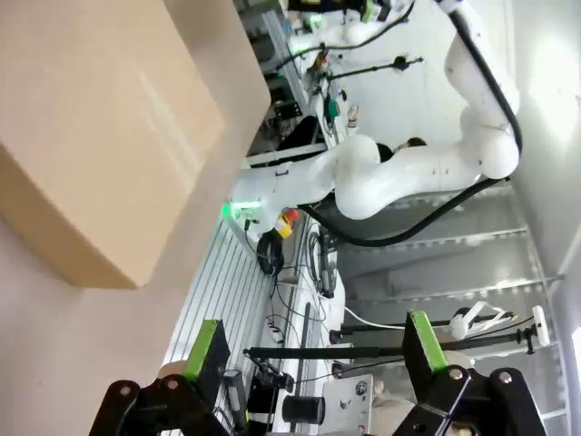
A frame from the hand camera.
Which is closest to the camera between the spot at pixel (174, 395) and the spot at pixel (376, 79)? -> the spot at pixel (174, 395)
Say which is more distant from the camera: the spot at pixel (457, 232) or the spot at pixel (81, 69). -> the spot at pixel (457, 232)
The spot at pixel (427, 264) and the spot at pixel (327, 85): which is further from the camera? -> the spot at pixel (427, 264)
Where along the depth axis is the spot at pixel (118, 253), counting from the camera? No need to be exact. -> 0.2m
